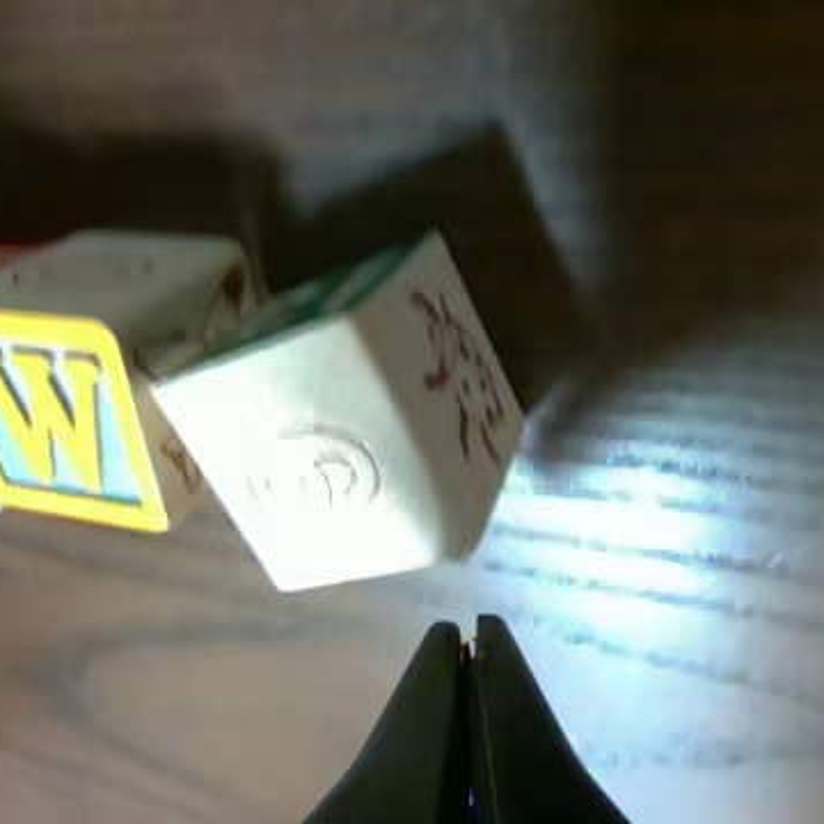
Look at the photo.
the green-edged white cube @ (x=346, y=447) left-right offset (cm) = 1.1 left
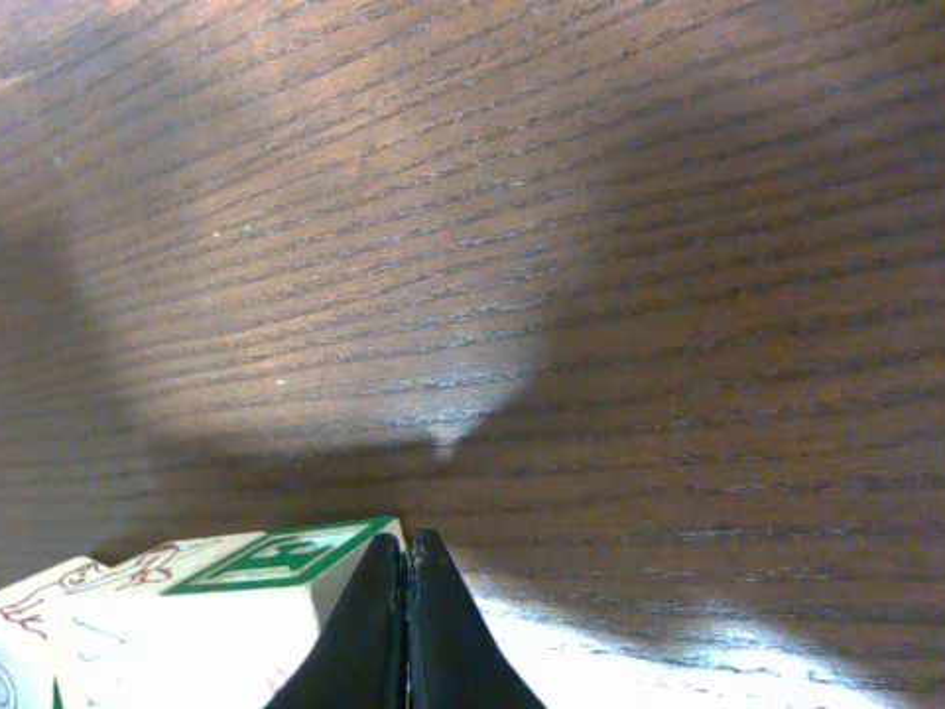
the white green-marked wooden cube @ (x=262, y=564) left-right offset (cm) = 2.1 left
